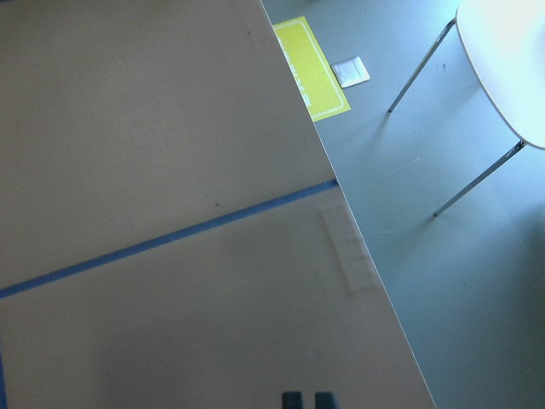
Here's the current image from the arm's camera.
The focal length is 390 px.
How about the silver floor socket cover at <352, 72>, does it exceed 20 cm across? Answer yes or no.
no
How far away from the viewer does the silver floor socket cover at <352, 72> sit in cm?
160.1 cm
